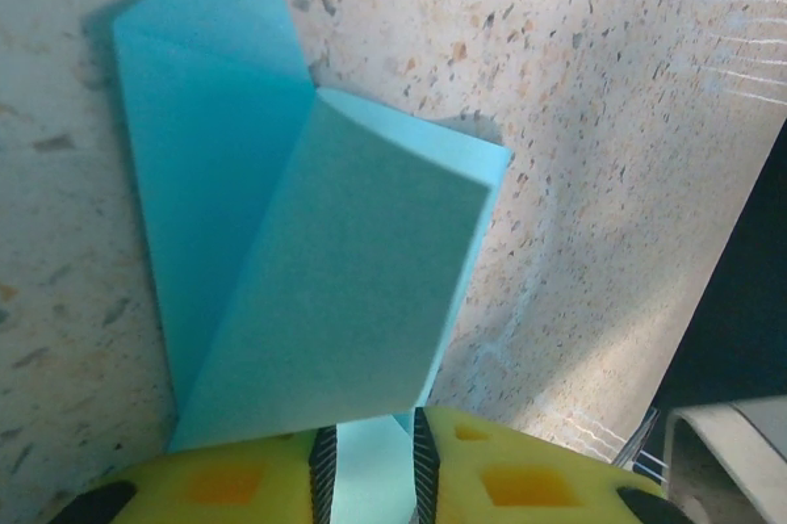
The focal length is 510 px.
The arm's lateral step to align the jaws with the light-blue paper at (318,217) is 8 millimeters left.
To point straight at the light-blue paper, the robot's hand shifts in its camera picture up.
